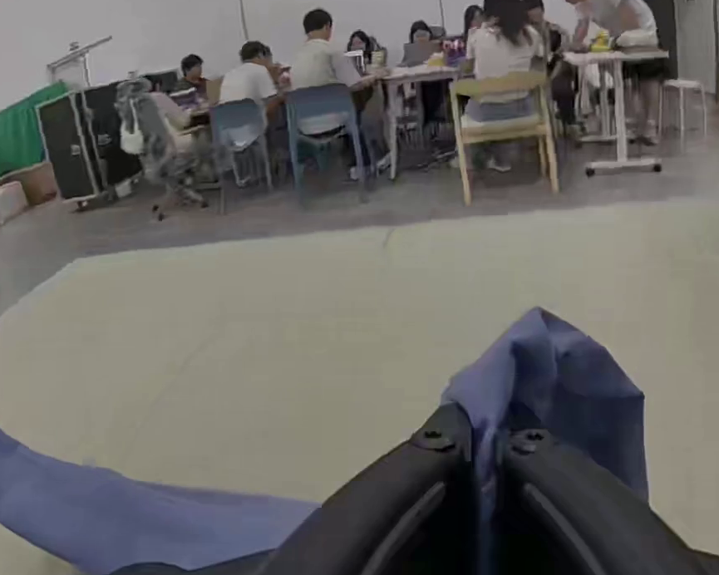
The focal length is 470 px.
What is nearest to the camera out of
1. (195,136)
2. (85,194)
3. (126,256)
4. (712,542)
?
(712,542)

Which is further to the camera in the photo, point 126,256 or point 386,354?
point 126,256

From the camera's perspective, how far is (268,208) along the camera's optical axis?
338.7 cm

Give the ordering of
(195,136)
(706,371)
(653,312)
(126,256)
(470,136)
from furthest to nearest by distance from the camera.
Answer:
(195,136)
(470,136)
(126,256)
(653,312)
(706,371)

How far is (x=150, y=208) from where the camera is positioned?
426.8 centimetres

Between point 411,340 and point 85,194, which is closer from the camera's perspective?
point 411,340

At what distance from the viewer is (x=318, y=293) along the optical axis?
0.913 metres

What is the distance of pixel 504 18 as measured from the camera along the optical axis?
2.071 m

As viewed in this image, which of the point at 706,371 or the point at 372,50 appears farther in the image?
the point at 372,50

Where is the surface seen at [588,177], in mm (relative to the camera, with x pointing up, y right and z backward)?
(664, 1395, -2604)

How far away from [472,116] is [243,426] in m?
2.356

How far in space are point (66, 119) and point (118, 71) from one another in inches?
89.60

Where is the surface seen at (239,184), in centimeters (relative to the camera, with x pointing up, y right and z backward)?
(90.2, -111.6, -422.5)

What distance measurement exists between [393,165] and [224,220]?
128.8 centimetres

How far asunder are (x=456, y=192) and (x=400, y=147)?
4.204 feet

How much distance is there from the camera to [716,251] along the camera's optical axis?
2.227ft

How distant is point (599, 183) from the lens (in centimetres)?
247.1

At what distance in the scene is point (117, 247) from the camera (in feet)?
11.076

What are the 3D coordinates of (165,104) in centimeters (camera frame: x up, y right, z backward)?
(138.3, -162.9, -349.5)

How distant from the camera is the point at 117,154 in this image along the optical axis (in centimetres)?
503.2

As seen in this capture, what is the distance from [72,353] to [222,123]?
2784 mm

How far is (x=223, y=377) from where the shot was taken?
737mm

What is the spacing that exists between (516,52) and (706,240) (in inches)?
71.22
